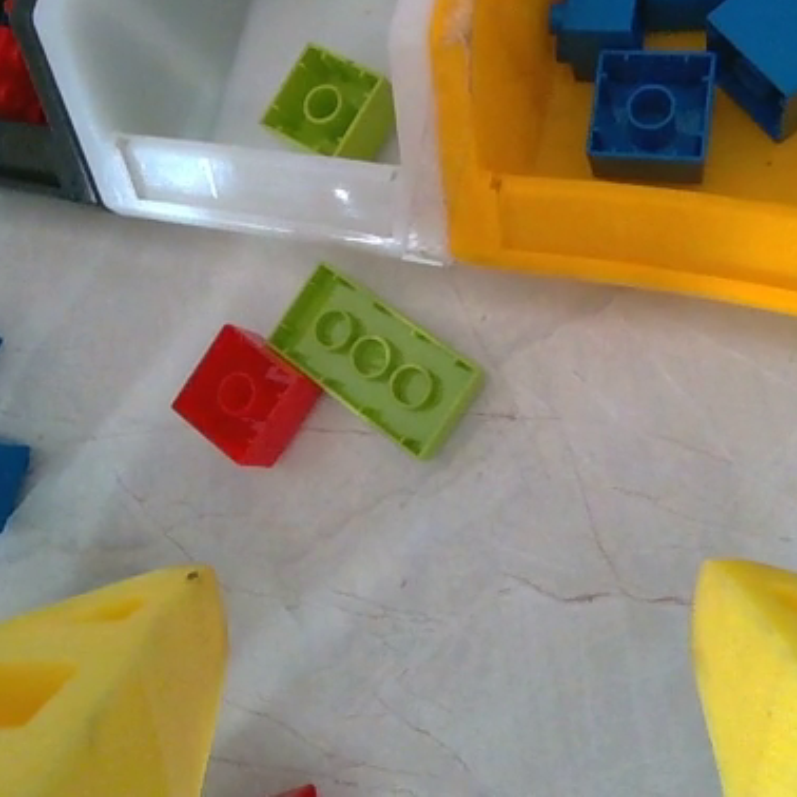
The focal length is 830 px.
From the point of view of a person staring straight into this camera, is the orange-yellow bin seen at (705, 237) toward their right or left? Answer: left
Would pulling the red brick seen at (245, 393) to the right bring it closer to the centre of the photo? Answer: yes
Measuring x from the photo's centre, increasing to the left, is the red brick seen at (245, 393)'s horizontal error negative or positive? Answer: positive
